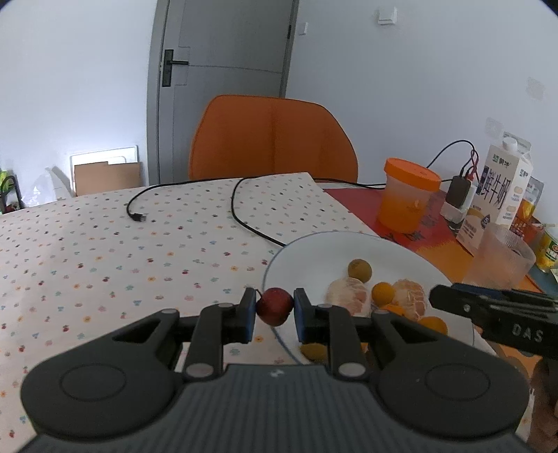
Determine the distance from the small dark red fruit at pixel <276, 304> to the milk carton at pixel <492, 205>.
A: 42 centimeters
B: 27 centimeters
A
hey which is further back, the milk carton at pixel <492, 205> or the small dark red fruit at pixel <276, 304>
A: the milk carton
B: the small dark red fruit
A
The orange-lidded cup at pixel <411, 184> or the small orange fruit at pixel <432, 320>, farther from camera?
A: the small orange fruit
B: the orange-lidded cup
B
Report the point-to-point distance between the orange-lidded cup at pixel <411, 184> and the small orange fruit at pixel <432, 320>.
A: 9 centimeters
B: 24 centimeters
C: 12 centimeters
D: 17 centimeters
B
